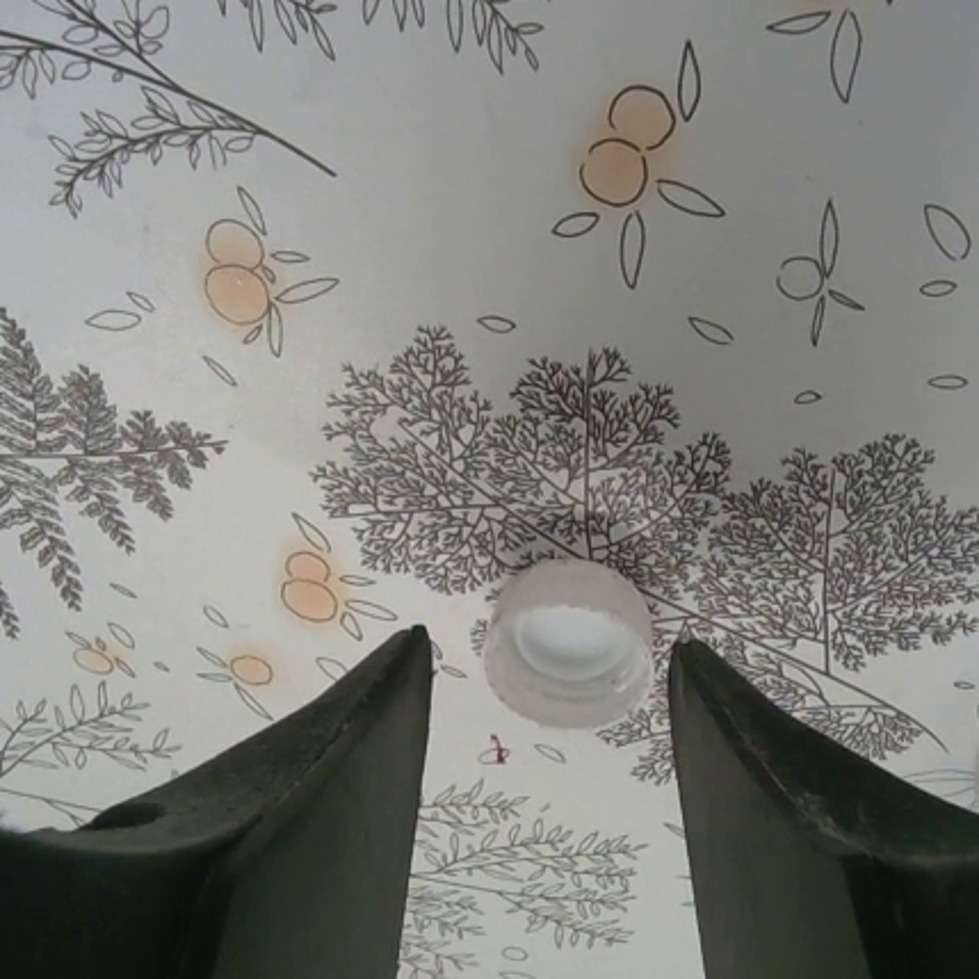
Q: Would the test x < width / 2 evaluate to true for the floral table cover at pixel <852, 268>?
A: No.
Q: Does the left half of the photo contain less or more of the floral table cover at pixel <852, 268> than the right half?
A: Less.
